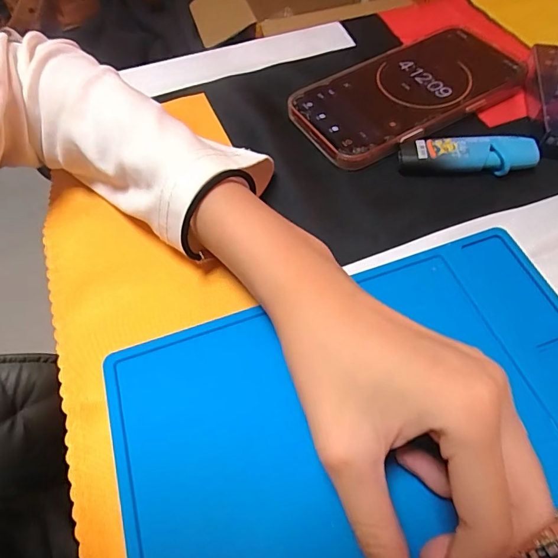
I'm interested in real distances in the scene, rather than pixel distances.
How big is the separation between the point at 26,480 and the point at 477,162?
50.8 cm

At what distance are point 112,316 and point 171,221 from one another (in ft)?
0.210

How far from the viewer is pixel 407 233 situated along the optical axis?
0.796 ft

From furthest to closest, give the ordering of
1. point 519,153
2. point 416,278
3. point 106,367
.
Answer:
point 519,153 > point 416,278 > point 106,367

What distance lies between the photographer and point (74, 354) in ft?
0.709

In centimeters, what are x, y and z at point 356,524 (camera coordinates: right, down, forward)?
(2.8, 8.7, 14.8)

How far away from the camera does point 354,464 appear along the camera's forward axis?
0.479ft

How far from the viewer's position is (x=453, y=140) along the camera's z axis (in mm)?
265

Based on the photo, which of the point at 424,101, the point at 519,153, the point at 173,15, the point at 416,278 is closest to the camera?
the point at 416,278

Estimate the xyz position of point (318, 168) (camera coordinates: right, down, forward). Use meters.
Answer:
(0.027, -0.074, 0.281)

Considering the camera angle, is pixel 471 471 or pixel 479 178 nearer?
pixel 471 471

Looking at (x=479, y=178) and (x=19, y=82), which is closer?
(x=19, y=82)

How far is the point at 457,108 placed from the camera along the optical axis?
28.6 cm

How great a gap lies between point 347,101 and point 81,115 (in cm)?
17.3

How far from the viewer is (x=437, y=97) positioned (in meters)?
0.292

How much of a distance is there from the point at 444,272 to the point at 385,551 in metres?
0.140

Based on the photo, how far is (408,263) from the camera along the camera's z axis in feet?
0.759

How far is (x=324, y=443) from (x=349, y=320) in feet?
0.151

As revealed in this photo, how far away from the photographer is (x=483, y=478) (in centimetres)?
12.9

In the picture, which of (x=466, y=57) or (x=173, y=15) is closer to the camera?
(x=466, y=57)

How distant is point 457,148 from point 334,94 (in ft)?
0.312

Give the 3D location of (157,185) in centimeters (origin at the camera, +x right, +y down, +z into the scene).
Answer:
(-6.0, -4.6, 20.7)

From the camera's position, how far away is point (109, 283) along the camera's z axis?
9.37 inches
